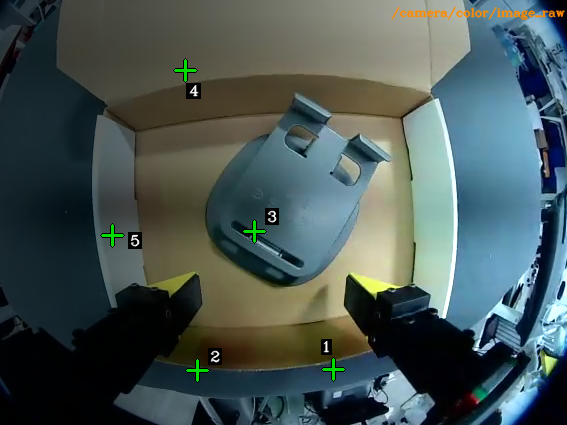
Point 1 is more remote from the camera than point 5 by 1.8 inches.
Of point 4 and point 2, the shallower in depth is point 4.
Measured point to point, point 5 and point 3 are 3.2 inches apart.
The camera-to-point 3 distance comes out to 4.0 inches.
